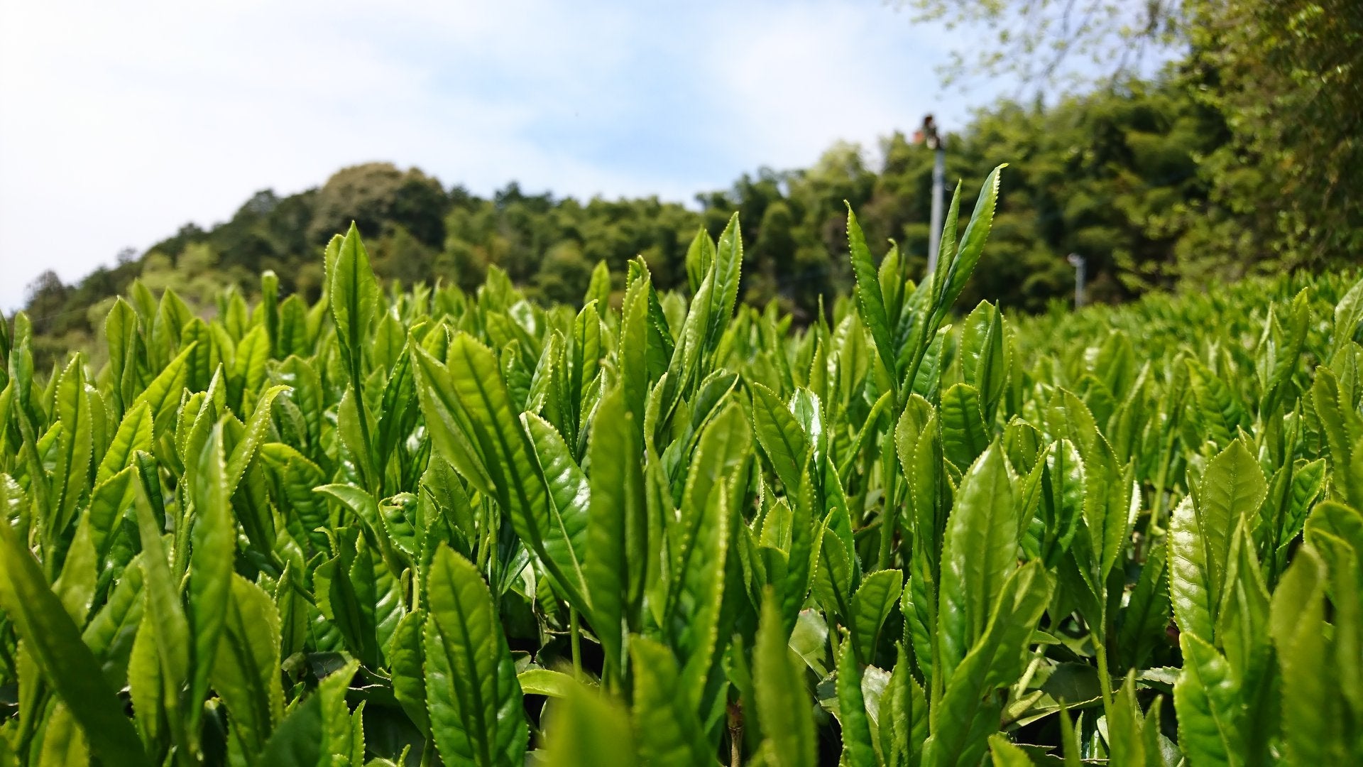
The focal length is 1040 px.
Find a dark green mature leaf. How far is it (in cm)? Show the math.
Location: (210, 565)
Edges: (194, 729), (219, 426)
Size in the image = sqrt((219 - 194)^2 + (729 - 426)^2) = 304 px
Physical size: about 6.0 cm
Distance from the camera = focal length * physical size / size in the image = 1040 * 6.0 / 304 = 20.5 cm
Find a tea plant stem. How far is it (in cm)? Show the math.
Location: (1104, 676)
Edges: (1099, 636), (1109, 721)
Size in the image = sqrt((1109 - 1099)^2 + (721 - 636)^2) = 86 px
Physical size: about 1.8 cm
Distance from the camera = focal length * physical size / size in the image = 1040 * 1.8 / 86 = 21.8 cm
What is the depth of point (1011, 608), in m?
0.210
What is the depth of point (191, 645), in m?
0.206
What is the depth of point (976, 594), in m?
0.211
